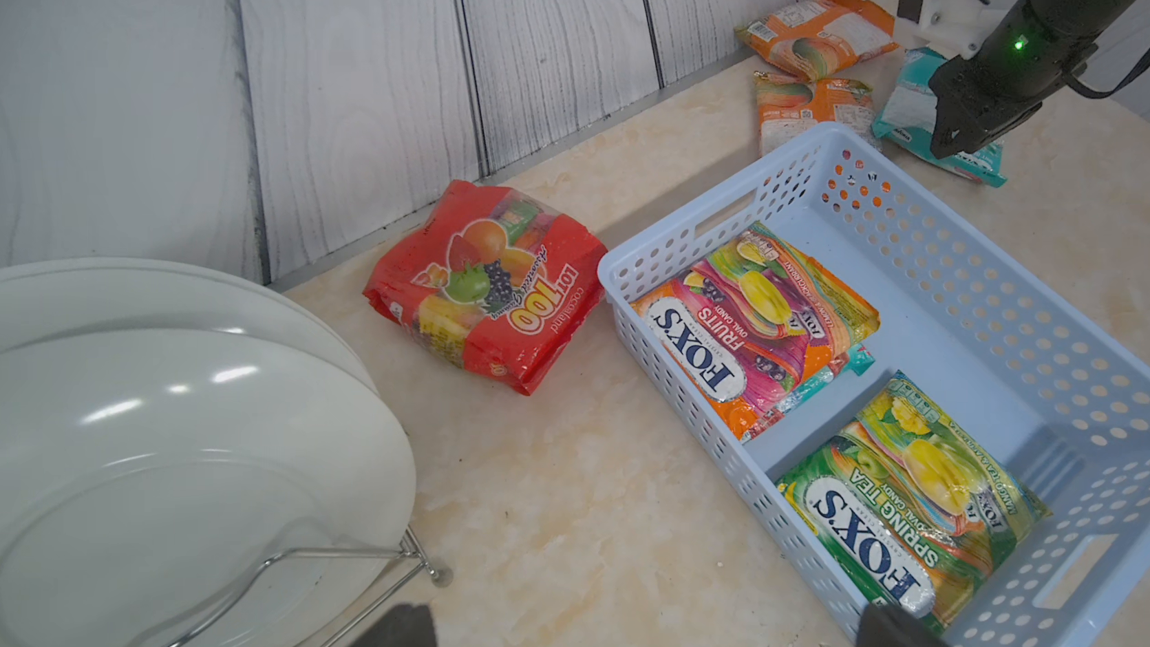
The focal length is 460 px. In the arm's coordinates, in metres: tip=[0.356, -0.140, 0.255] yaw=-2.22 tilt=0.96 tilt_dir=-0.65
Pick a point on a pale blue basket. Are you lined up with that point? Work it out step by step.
Pale blue basket: at (991, 318)
Where the gripper would land if lowered vertically: (629, 616)
Offset right in the picture ≈ 0.278 m
Offset up in the picture ≈ 0.188 m
Picture right, in the arm's axes = (cos(yaw), sin(yaw)) = (cos(-2.22), sin(-2.22)) = (-0.605, -0.797)
Picture up, in the arm's axes = (-sin(yaw), cos(yaw)) = (0.797, -0.605)
Move = offset right · picture right + offset up · picture up = 0.278 · (-0.605, -0.797) + 0.188 · (0.797, -0.605) = (-0.018, -0.335) m
New position = tip + move = (0.356, -0.140) + (-0.018, -0.335) = (0.338, -0.475) m
Length of the move = √((-0.018)² + (-0.335)²) = 0.335 m
Lined up (within 0.02 m)? 0.335 ≥ 0.02, so no
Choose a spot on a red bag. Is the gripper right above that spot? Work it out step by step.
Red bag: at (488, 286)
Where the gripper would land if lowered vertically: (629, 616)
Offset right in the picture ≈ -0.108 m
Offset up in the picture ≈ 0.210 m
Picture right, in the arm's axes = (cos(yaw), sin(yaw)) = (cos(-2.22), sin(-2.22)) = (-0.605, -0.797)
Picture up, in the arm's axes = (-sin(yaw), cos(yaw)) = (0.797, -0.605)
Move = offset right · picture right + offset up · picture up = -0.108 · (-0.605, -0.797) + 0.210 · (0.797, -0.605) = (0.233, -0.041) m
New position = tip + move = (0.356, -0.140) + (0.233, -0.041) = (0.589, -0.181) m
Length of the move = √(0.233² + (-0.041)²) = 0.237 m
Lined up (within 0.02 m)? 0.237 ≥ 0.02, so no
